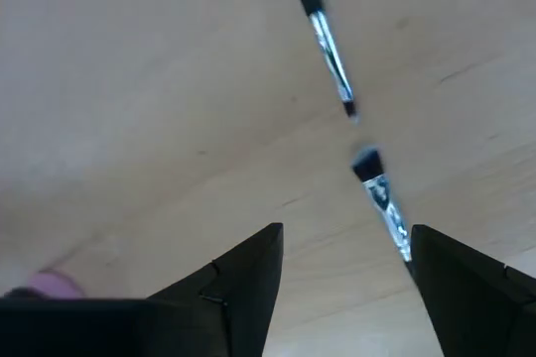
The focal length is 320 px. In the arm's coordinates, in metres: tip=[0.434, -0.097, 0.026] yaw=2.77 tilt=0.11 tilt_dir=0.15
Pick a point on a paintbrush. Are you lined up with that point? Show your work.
Paintbrush: pixel (385, 202)
Where the gripper would land: (347, 197)
Gap right in the image: about 0.016 m
Gap up in the image: about 0.000 m
Image right, in the arm's axes = (cos(yaw), sin(yaw)) = (cos(2.77), sin(2.77)) = (-0.932, 0.363)
Image up, in the arm's axes = (-sin(yaw), cos(yaw)) = (-0.363, -0.932)
Move = gap right * image right + gap up * image up = 0.016 * (-0.932, 0.363) + 0.000 * (-0.363, -0.932) = (-0.015, 0.006) m
Goal = tip + move = (0.434, -0.097) + (-0.015, 0.006) = (0.419, -0.091) m
Distance to move = sqrt((-0.015)^2 + 0.006^2) = 0.016 m
Lined up (within 0.02 m)? 0.016 < 0.02, so yes
